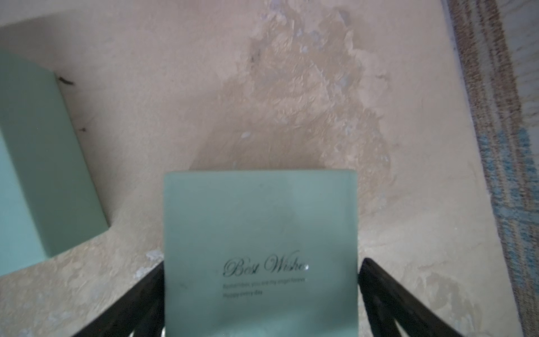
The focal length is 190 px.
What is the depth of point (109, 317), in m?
0.063
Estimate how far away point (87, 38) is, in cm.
11.2
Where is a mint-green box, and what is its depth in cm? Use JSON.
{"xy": [51, 212], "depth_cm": 8.5}
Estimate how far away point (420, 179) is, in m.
0.140
